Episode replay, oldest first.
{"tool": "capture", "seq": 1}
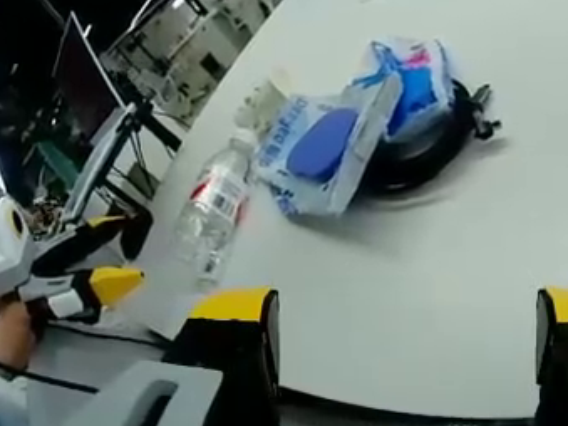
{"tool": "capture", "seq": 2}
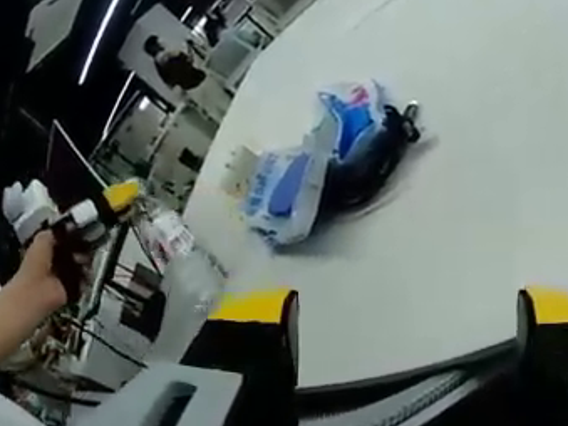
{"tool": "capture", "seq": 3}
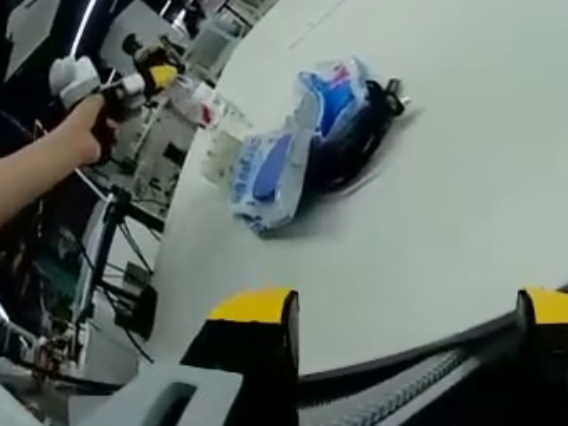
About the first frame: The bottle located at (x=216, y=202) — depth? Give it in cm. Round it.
37 centimetres

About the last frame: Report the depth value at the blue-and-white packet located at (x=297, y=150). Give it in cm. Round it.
28 centimetres

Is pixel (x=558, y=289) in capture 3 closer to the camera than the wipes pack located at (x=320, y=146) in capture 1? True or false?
True

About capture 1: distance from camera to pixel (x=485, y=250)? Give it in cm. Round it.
18 centimetres

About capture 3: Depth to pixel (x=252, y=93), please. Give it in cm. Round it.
70 centimetres

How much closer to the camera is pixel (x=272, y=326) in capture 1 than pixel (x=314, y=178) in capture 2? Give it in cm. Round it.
18 centimetres

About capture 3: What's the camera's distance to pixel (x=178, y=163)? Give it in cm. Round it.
508 centimetres

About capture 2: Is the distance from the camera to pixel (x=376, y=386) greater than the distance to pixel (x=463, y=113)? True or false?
False

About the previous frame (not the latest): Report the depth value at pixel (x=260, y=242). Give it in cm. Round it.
43 centimetres

